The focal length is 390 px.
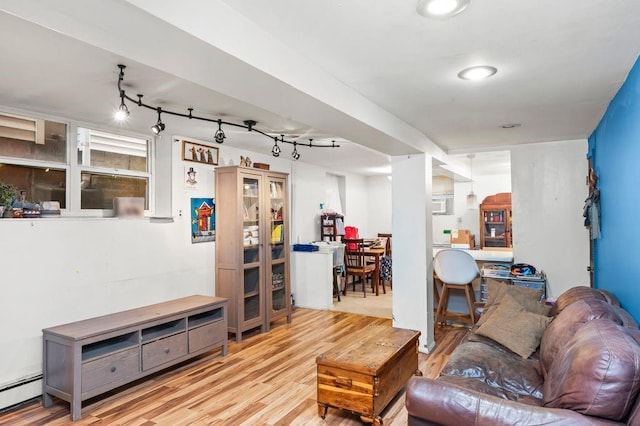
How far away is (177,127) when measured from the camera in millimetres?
3893

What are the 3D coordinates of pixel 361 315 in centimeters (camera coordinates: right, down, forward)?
(59, 145, 558)

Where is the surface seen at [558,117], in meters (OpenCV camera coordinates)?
(2.10, -0.84, 3.46)

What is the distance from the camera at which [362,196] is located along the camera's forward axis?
8.93m

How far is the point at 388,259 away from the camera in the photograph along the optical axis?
754cm

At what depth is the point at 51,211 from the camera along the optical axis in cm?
326

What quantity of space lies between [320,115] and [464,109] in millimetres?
1327

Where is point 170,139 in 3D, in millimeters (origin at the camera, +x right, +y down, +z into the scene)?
(-1602, -788, 4219)

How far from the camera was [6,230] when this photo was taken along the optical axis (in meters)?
2.98

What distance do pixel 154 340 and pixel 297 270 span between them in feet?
9.73

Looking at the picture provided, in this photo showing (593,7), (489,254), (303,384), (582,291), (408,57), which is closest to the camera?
(593,7)

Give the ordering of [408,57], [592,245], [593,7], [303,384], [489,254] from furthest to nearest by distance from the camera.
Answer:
[489,254]
[592,245]
[303,384]
[408,57]
[593,7]

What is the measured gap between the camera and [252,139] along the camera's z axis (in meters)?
4.49

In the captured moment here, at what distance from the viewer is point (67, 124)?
3443 millimetres

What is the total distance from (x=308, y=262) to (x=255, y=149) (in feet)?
6.44

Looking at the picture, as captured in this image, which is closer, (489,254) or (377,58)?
(377,58)

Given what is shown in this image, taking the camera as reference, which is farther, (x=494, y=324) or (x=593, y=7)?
(x=494, y=324)

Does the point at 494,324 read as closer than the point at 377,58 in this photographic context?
No

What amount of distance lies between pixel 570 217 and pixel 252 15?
13.8ft

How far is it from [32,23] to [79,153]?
199cm

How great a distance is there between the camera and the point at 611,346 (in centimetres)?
158

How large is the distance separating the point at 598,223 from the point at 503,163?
332 centimetres

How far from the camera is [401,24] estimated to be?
1.75 m
